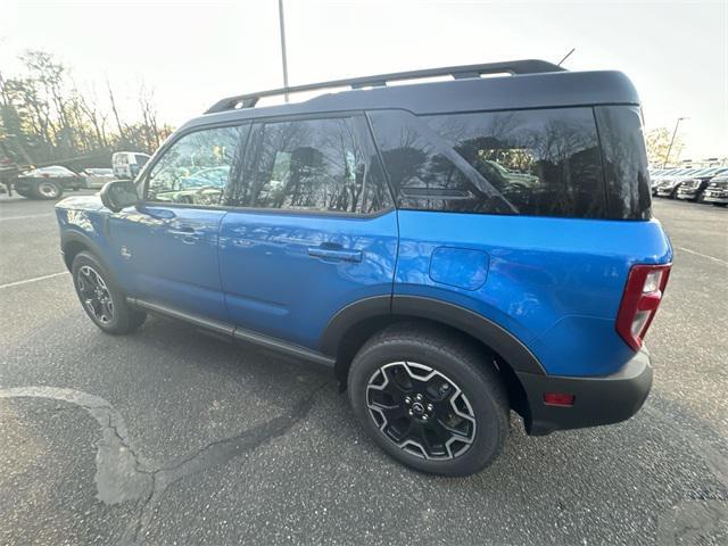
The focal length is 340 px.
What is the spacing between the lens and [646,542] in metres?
1.49

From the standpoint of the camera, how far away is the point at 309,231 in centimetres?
179

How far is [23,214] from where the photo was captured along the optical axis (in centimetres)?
1073

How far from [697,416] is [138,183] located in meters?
4.28

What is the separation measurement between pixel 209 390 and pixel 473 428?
183 cm

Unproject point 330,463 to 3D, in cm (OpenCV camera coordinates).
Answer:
(-18, 105, 188)

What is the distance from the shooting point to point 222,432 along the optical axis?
6.85 ft

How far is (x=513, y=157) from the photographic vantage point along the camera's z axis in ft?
4.58

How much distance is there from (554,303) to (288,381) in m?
1.94

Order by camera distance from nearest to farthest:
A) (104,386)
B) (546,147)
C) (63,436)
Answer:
1. (546,147)
2. (63,436)
3. (104,386)

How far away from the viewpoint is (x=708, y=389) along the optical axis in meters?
2.51

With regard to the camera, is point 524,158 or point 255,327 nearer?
point 524,158

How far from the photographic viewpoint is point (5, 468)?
1.83 meters

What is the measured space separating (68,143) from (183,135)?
40.4 m

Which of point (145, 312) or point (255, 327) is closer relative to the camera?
point (255, 327)

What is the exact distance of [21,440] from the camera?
6.59ft

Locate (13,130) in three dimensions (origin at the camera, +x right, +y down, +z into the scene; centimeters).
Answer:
(-2730, -1110, 2661)

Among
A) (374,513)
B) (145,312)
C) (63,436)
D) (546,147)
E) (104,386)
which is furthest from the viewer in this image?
(145,312)

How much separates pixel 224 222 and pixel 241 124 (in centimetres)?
62

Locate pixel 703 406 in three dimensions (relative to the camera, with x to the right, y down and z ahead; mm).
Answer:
(2319, 913, 2336)

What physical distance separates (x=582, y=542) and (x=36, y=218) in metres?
13.6

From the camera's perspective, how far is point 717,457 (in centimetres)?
193

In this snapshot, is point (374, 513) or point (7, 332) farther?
point (7, 332)
